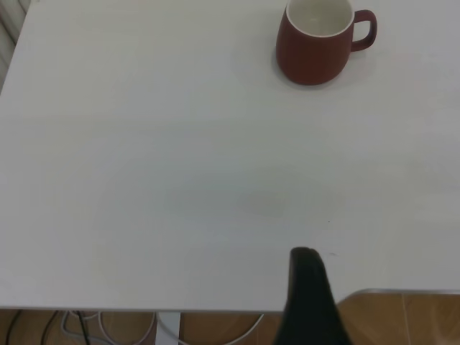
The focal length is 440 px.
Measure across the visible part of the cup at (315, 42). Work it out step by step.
Physical span: about 12.9 cm
Edges: (277, 42), (373, 42)
Span in pixels = 373 - 277 = 96 px
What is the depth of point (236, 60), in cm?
59.4
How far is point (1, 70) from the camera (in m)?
0.62
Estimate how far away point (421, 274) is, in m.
0.46
